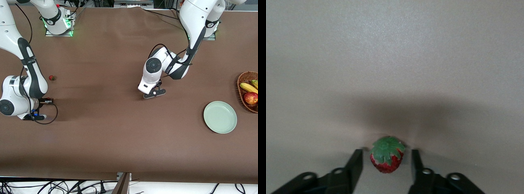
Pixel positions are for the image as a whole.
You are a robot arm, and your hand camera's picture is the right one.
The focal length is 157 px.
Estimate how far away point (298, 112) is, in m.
0.16
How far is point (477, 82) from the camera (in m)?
0.14
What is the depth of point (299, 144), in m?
0.16
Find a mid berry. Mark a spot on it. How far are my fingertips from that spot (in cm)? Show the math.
Where the fingertips would meet: at (386, 157), depth ~ 16.4 cm
Mid berry: at (387, 158), depth ~ 13.7 cm
Forward = object depth - fingertip depth = 13.7 - 16.4 = -2.7 cm
Right of the fingertips ~ 0.2 cm
Down from the fingertips ~ -1.0 cm
Distance = sqrt(forward**2 + right**2 + down**2) = sqrt((-2.7)**2 + 0.2**2 + (-1.0)**2) = 2.9 cm
